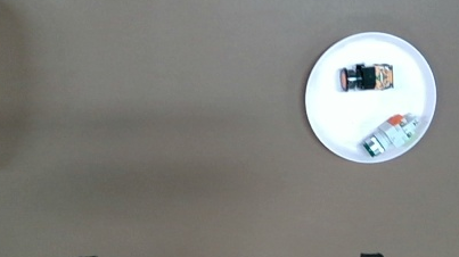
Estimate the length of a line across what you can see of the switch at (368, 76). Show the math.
Physical size ≈ 7.0 cm
Opposite edges: (341, 78), (392, 75)
Size in pixels = sqrt((392 - 341)^2 + (78 - 75)^2) = 51 px
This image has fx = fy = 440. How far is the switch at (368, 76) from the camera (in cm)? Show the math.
Depth = focal length * physical size / size in pixels = 440 * 7.0 / 51 = 60.4 cm
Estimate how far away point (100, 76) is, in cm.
62.6
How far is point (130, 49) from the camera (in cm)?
62.1
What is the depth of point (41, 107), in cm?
63.0
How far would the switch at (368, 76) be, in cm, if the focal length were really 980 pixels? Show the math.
Depth = focal length * physical size / size in pixels = 980 * 7.0 / 51 = 134.5 cm
